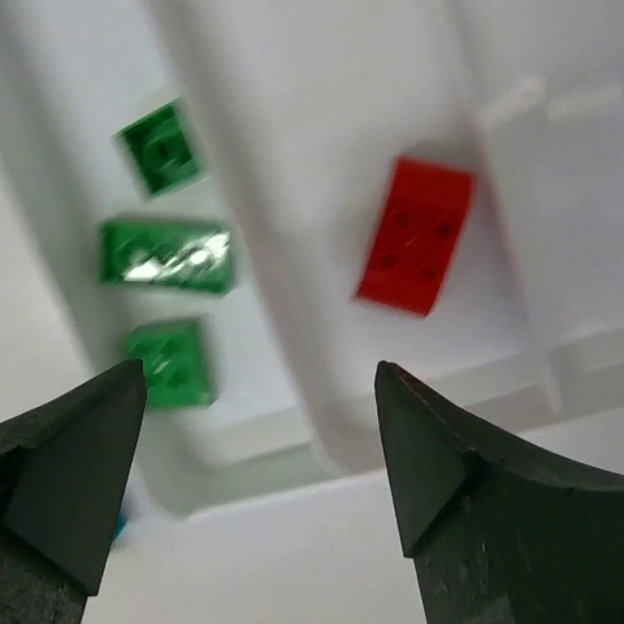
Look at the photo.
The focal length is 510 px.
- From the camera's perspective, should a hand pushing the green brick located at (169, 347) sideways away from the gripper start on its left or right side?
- right
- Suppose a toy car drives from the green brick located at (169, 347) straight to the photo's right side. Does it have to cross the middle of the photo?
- yes
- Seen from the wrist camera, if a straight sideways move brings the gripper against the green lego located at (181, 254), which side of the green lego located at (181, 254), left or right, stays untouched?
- left
